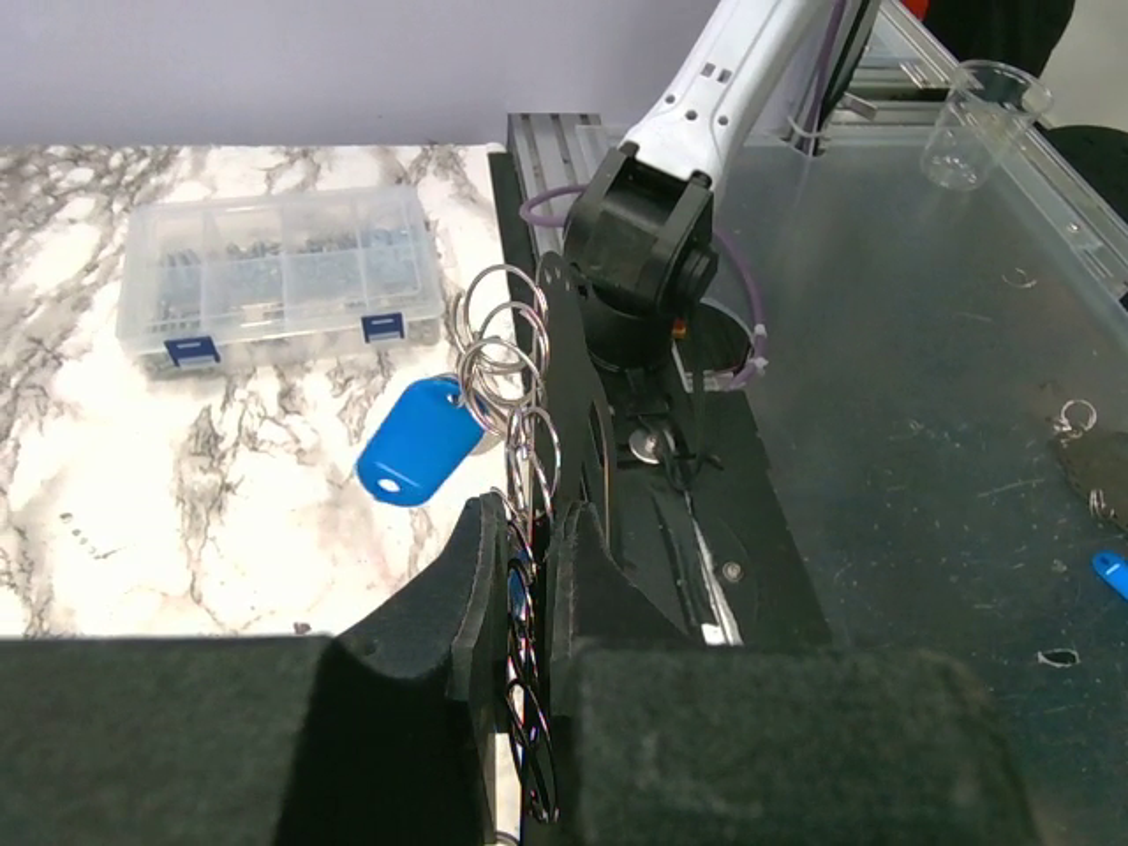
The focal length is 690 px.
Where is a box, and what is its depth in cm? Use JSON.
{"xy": [326, 274], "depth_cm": 46.4}
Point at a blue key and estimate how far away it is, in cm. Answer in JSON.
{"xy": [1102, 559], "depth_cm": 44.6}
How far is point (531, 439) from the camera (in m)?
0.14
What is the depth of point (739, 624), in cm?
39.4
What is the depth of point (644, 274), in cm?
38.3
